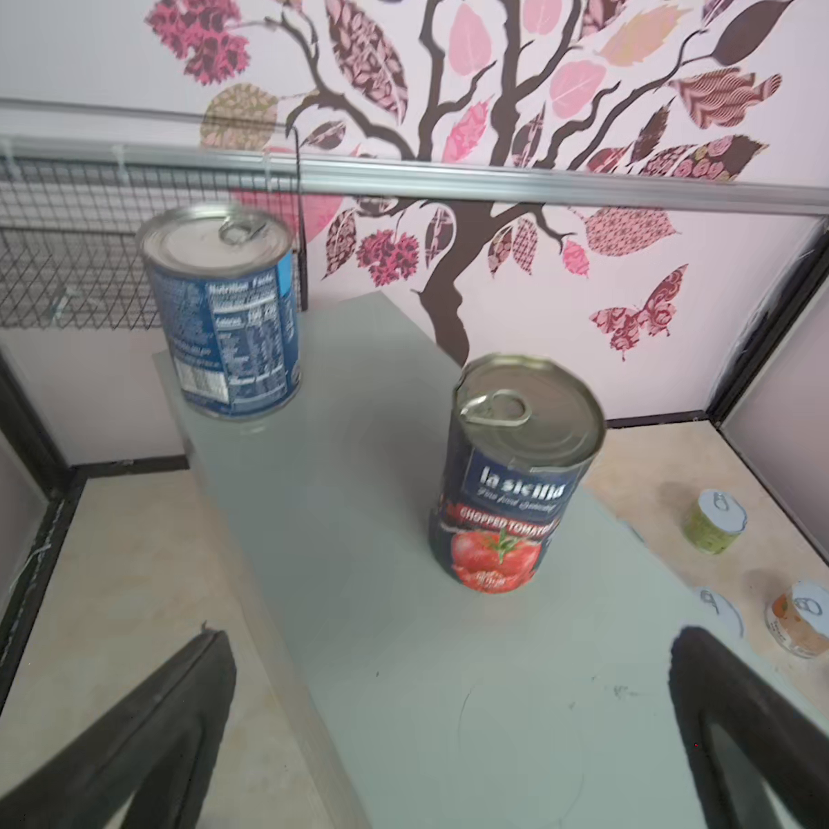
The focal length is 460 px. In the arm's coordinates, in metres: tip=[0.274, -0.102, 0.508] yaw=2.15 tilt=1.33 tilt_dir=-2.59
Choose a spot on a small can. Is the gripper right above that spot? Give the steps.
Small can: pixel (215, 251)
Going straight down, the gripper lands at: (400, 819)
Error right in the picture ≈ -0.129 m
Error up in the picture ≈ 0.217 m
Picture right, in the arm's axes = (cos(yaw), sin(yaw)) = (cos(2.15), sin(2.15)) = (-0.547, 0.837)
Picture up, in the arm's axes = (-sin(yaw), cos(yaw)) = (-0.837, -0.547)
Move = error right * picture right + error up * picture up = -0.129 * (-0.547, 0.837) + 0.217 * (-0.837, -0.547) = (-0.111, -0.227) m
New position = tip + move = (0.274, -0.102) + (-0.111, -0.227) = (0.163, -0.329) m
Distance to move = sqrt((-0.111)^2 + (-0.227)^2) = 0.253 m
Lined up (within 0.02 m)? 0.253 >= 0.02, so no
